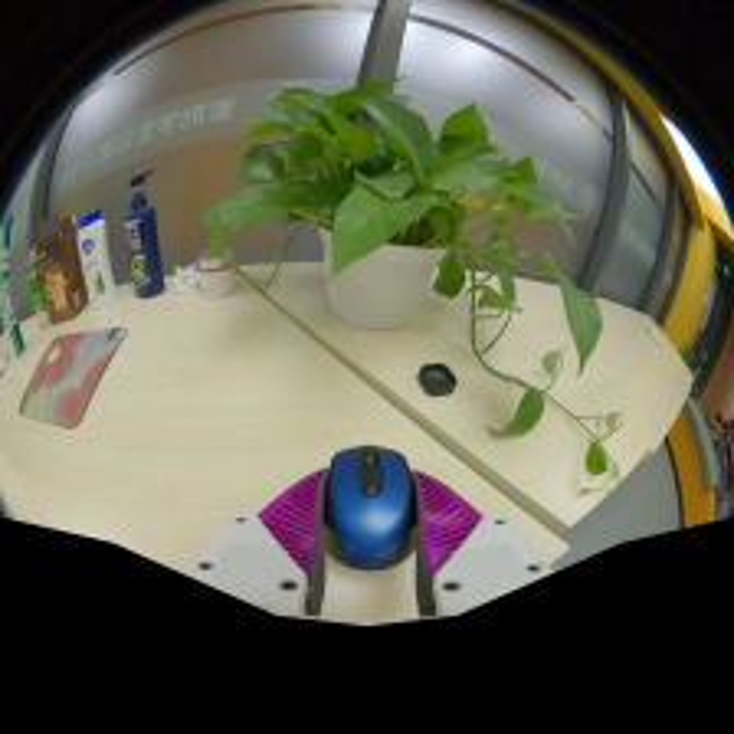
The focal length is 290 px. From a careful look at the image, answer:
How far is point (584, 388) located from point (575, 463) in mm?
179

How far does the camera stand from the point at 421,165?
220 millimetres

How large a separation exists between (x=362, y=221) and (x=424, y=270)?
0.591ft

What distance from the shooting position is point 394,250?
299 mm

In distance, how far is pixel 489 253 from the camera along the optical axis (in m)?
0.352

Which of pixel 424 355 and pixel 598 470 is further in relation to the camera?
pixel 424 355

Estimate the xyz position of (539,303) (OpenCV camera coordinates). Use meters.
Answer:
(0.431, -0.158, 0.616)

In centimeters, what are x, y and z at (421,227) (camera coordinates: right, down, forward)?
(6.6, -17.0, 32.0)

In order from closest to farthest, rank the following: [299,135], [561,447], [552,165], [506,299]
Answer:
[299,135] → [561,447] → [506,299] → [552,165]

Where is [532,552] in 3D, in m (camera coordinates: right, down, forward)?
(0.056, 0.063, 0.069)

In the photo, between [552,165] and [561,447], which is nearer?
[561,447]

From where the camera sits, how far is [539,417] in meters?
0.276

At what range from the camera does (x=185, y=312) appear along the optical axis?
38.2cm

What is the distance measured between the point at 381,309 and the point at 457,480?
9.13 inches

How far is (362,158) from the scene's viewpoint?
250mm

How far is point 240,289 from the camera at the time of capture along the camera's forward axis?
0.451m

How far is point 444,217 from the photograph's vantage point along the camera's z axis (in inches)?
10.62

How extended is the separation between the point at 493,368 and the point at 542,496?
19.6 cm

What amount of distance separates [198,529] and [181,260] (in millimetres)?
633

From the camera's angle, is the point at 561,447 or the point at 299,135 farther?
the point at 561,447

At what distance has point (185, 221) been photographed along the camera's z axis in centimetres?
49.4

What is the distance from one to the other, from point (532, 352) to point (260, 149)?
507mm

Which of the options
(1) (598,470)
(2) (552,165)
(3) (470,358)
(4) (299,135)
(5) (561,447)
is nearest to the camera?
(4) (299,135)
